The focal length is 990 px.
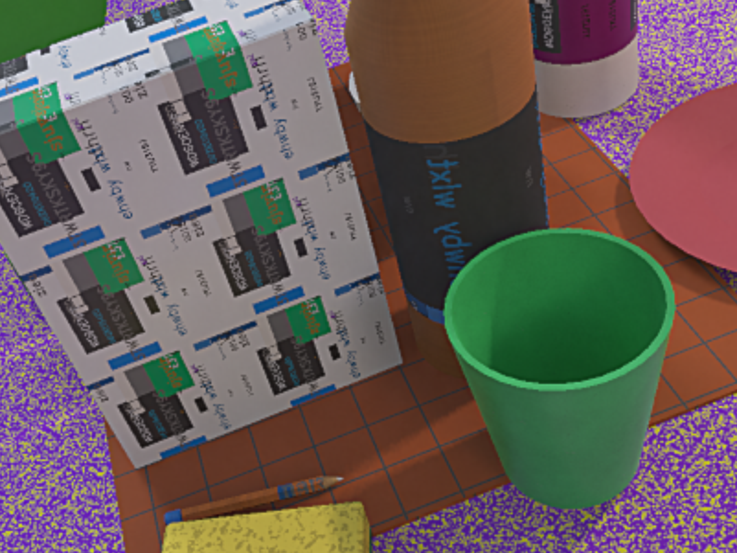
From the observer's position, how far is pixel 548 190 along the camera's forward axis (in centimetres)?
60.2

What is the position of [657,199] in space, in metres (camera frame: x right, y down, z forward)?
(0.161, -0.043, 0.558)

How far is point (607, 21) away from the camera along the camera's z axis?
60.4 cm

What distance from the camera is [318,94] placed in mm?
406

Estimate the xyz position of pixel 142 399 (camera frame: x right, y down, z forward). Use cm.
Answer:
(-11.0, 6.0, 47.6)

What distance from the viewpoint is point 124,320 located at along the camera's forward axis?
17.45 inches

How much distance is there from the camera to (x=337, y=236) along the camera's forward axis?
1.492ft

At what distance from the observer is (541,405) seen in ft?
1.229

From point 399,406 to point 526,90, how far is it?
17.7 centimetres

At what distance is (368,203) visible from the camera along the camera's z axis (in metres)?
0.627

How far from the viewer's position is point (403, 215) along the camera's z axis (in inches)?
17.48

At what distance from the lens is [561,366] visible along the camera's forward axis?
1.539ft

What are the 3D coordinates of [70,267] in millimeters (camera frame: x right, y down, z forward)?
(-127, -4, 417)
